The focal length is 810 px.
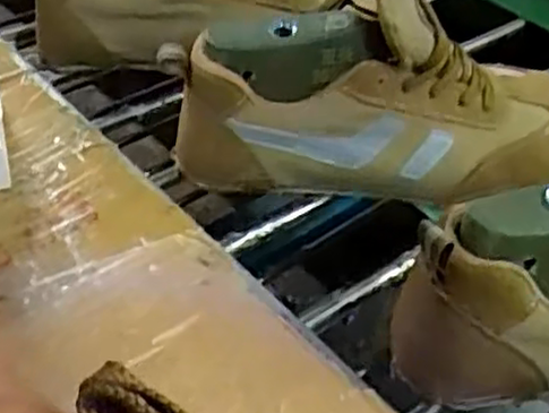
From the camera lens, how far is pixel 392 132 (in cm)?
50.3

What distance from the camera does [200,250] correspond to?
439 millimetres

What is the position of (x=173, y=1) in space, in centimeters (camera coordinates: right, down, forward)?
(-7.3, -14.9, 57.4)

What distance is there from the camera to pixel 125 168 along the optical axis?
486 millimetres

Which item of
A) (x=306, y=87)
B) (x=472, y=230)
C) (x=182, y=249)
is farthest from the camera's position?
(x=306, y=87)

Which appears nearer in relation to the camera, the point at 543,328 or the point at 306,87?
the point at 543,328

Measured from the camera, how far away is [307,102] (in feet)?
1.59

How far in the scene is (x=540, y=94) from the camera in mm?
548

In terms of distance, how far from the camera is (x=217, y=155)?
1.665 feet

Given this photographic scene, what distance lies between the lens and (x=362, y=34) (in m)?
0.47

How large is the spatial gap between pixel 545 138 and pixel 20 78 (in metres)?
0.35

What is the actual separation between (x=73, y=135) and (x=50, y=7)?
0.14m

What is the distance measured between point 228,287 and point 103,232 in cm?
8.0

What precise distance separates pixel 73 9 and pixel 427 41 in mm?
255

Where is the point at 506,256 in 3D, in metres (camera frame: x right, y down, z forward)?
(0.102, 0.021, 0.379)

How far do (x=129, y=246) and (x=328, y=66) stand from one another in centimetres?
15.6

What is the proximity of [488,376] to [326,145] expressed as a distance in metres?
0.16

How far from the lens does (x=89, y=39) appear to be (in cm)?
57.9

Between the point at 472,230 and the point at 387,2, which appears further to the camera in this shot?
the point at 387,2

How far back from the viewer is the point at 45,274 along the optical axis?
1.394 ft

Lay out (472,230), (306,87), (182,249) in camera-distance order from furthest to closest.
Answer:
(306,87) > (182,249) > (472,230)

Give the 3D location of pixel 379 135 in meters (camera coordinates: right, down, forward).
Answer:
(0.064, -0.044, 0.501)
